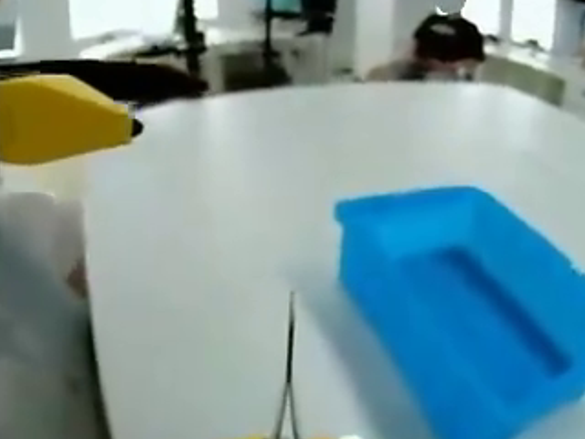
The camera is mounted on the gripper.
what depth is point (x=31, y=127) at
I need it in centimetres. 9.9 cm
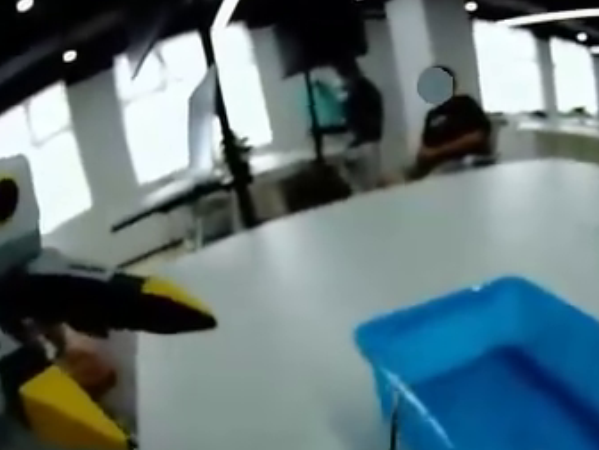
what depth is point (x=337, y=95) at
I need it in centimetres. 193.5 cm
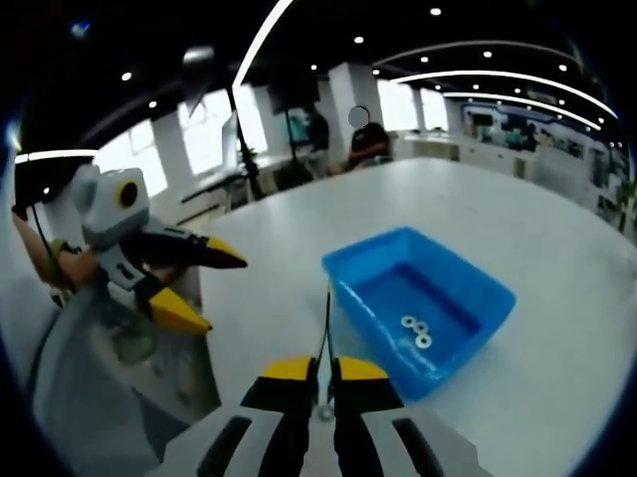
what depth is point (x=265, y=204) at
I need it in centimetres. 64.8 cm
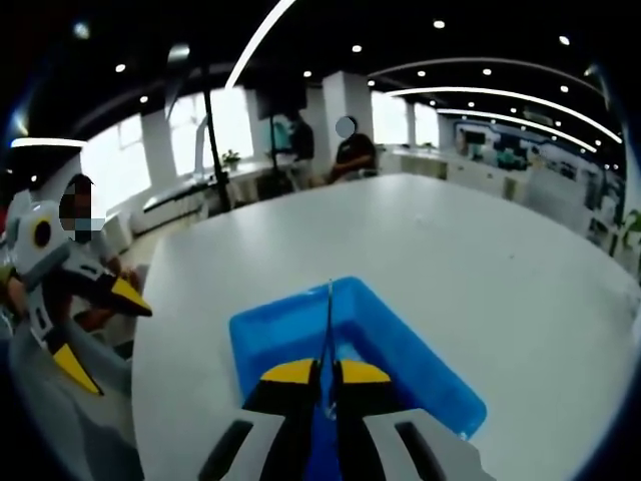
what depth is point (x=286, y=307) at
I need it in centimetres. 18.3 cm
